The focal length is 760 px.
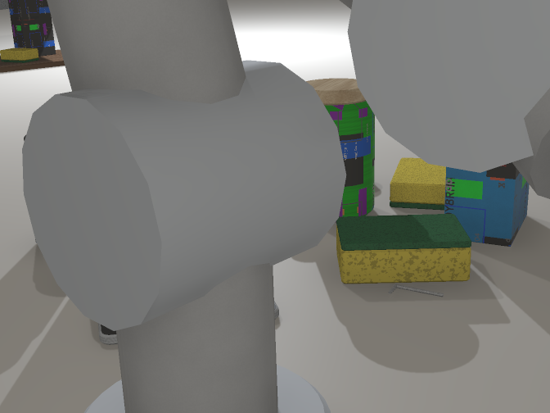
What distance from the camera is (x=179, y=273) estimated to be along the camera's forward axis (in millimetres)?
316

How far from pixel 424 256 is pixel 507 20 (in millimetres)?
386

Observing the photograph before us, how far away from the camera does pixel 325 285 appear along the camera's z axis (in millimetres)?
659

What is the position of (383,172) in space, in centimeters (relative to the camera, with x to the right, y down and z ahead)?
(13.9, -4.4, 97.9)

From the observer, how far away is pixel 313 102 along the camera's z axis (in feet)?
1.23

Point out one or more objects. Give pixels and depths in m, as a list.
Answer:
- sponge (403,249): 0.649 m

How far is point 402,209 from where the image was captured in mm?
841

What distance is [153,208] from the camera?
0.979ft

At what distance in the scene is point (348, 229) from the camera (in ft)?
2.24

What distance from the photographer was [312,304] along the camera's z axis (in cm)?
62.5

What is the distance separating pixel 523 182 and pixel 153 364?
0.50 metres

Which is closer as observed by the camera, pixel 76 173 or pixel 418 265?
pixel 76 173

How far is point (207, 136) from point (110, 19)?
66 mm

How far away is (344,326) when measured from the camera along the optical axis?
1.927 ft

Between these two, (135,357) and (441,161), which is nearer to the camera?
(441,161)

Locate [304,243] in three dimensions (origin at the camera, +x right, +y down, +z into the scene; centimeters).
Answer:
(1.5, 1.9, 39.0)

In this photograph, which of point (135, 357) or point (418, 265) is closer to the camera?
point (135, 357)

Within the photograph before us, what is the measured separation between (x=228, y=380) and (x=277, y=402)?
5.8 cm
